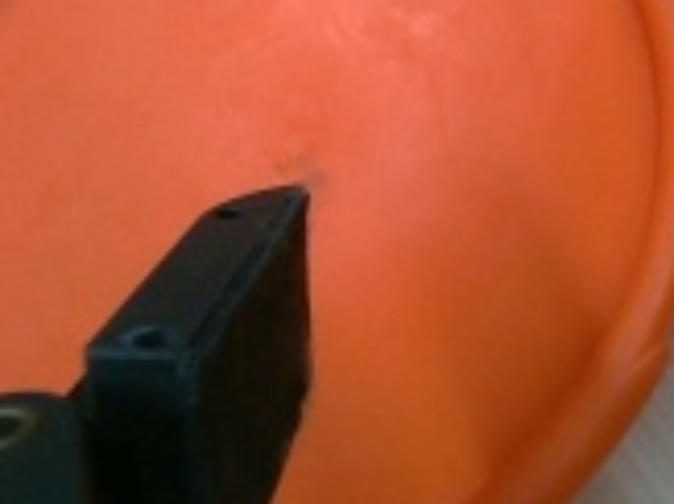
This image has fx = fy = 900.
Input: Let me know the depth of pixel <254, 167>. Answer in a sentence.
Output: Pixel <254, 167> appears at a camera distance of 15.9 cm.
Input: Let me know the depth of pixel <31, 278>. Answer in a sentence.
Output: Pixel <31, 278> appears at a camera distance of 16.8 cm.
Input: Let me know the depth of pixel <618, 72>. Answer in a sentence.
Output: Pixel <618, 72> appears at a camera distance of 12.9 cm.
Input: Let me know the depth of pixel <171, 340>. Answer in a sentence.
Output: Pixel <171, 340> appears at a camera distance of 7.2 cm.
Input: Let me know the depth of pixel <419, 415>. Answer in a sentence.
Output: Pixel <419, 415> appears at a camera distance of 13.6 cm.
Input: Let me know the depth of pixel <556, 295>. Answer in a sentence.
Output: Pixel <556, 295> appears at a camera distance of 13.0 cm.
